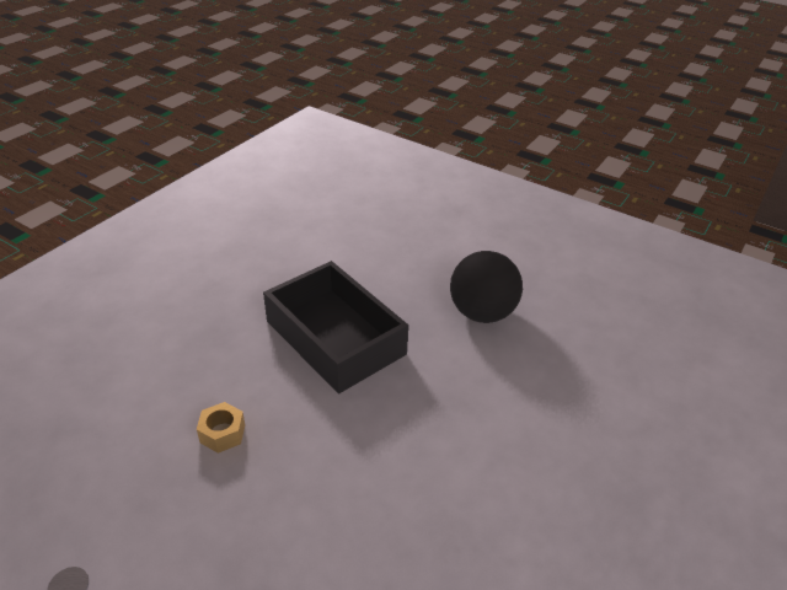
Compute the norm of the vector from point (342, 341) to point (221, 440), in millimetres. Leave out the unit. 145
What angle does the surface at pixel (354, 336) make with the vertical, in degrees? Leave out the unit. 90
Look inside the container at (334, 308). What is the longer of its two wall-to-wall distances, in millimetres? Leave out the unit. 103
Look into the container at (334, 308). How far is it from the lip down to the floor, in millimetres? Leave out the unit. 31
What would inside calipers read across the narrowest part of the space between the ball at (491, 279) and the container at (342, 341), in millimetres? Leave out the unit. 58
